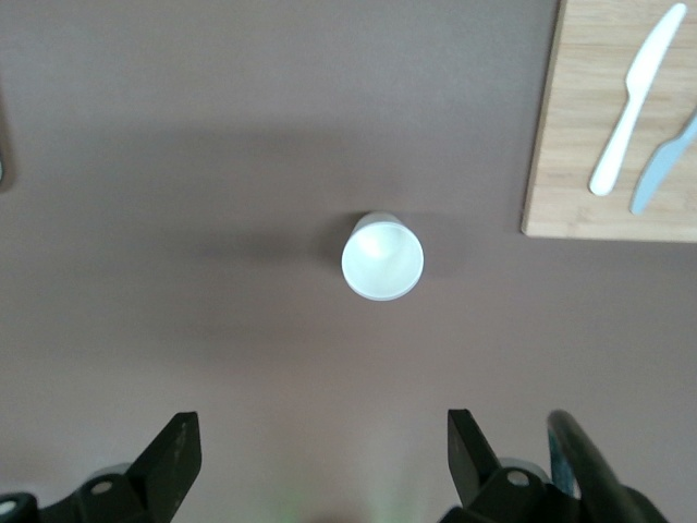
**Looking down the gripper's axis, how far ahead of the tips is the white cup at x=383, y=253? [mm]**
Around 290 mm.

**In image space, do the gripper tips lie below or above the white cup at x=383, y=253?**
Below.

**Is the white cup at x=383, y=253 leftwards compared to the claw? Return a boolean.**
False

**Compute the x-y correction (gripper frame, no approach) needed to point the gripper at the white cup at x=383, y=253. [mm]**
Right by 49 mm, then up by 37 mm.

